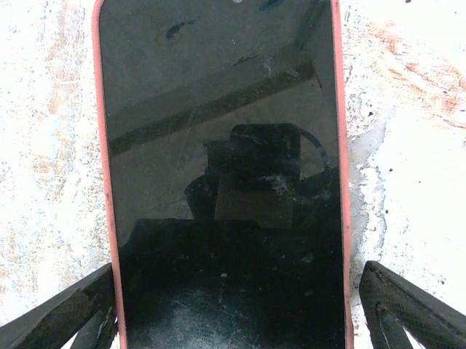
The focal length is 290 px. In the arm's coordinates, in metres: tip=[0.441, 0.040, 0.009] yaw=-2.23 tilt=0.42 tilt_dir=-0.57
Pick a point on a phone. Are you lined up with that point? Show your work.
Phone: at (218, 109)
Spot straight below the gripper: (241, 278)
Offset right in the picture ≈ -0.007 m
Offset up in the picture ≈ 0.054 m
Picture right, in the arm's axes = (cos(yaw), sin(yaw)) = (cos(-2.23), sin(-2.23)) = (-0.612, -0.790)
Picture up, in the arm's axes = (-sin(yaw), cos(yaw)) = (0.790, -0.612)
Move = offset right × picture right + offset up × picture up = -0.007 × (-0.612, -0.790) + 0.054 × (0.790, -0.612) = (0.047, -0.028) m
Goal = tip + move = (0.441, 0.040) + (0.047, -0.028) = (0.488, 0.012) m
Length of the move = √(0.047² + (-0.028)²) = 0.055 m
Lined up (within 0.02 m)? 0.055 ≥ 0.02, so no
